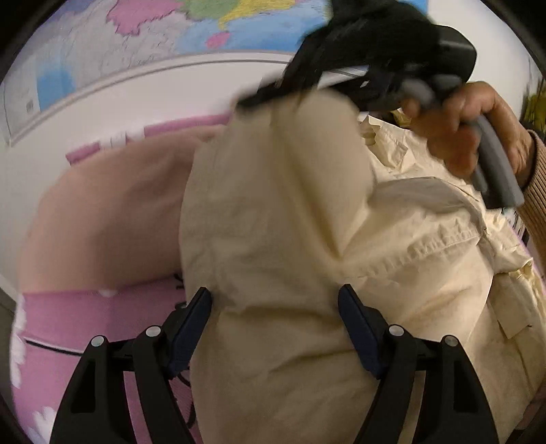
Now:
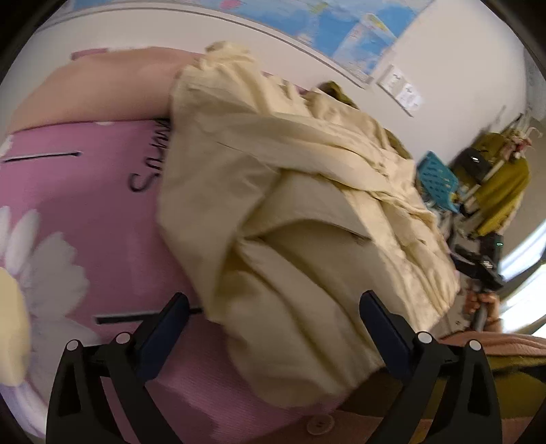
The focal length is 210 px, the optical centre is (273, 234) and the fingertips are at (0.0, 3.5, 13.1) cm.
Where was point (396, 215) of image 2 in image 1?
[506, 298]
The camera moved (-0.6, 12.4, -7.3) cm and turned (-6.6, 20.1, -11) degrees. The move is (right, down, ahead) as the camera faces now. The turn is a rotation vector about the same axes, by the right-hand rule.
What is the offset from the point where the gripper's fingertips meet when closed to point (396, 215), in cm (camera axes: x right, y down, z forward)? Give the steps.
In image 1: (506, 298)
Lens distortion: too large to triangulate
Depth by eye ~ 28.6 cm
Right of the camera ~ 19.2 cm
Down from the camera ~ -2.9 cm
Offset = (right, down, depth) - fingertips = (19.2, -2.9, 28.6) - (0.0, 3.5, 13.1) = (19.2, -6.4, 15.5) cm
Would closing now pinch that exact spot? no
